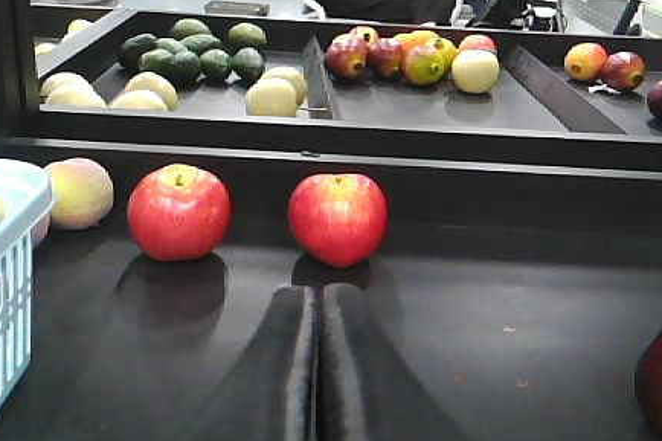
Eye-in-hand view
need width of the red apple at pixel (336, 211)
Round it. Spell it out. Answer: Four inches
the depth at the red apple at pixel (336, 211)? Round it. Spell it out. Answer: Twenty-eight inches
